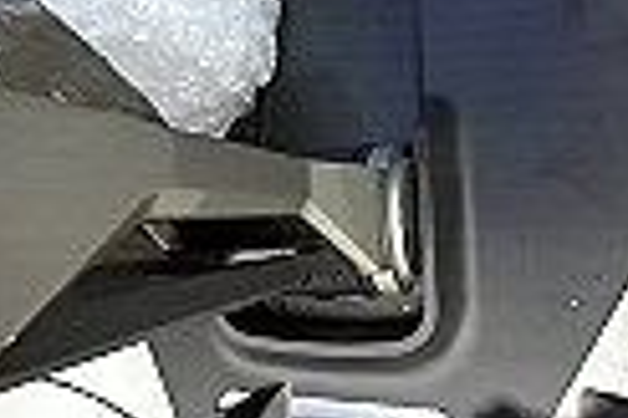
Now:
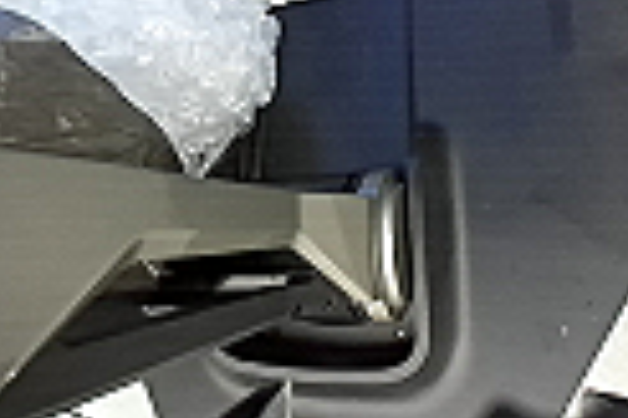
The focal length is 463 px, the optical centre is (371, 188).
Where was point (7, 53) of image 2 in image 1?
[1, 27]
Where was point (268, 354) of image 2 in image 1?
[277, 328]
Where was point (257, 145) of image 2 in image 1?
[263, 123]
